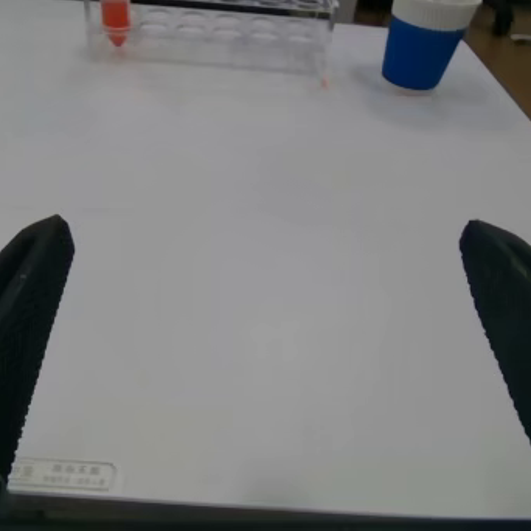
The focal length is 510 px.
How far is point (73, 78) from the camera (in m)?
0.475
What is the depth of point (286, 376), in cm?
25.8
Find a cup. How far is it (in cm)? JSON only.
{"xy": [435, 5], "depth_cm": 43.4}
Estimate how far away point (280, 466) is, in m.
0.224
